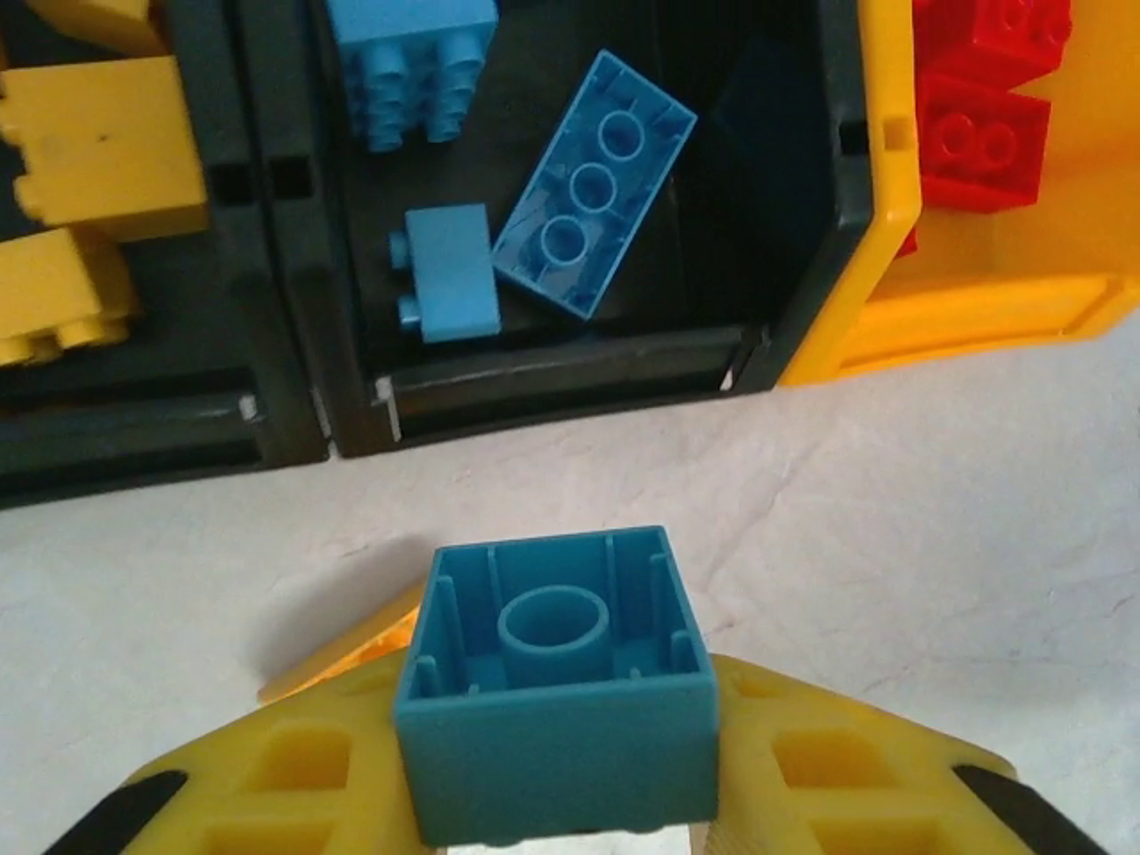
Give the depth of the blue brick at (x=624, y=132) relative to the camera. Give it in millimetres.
That's 189 mm.
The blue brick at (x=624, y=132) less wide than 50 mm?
yes
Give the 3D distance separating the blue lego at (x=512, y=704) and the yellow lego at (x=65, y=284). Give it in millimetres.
Estimated: 146 mm.
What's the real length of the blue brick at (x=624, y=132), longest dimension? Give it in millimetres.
Looks like 63 mm.
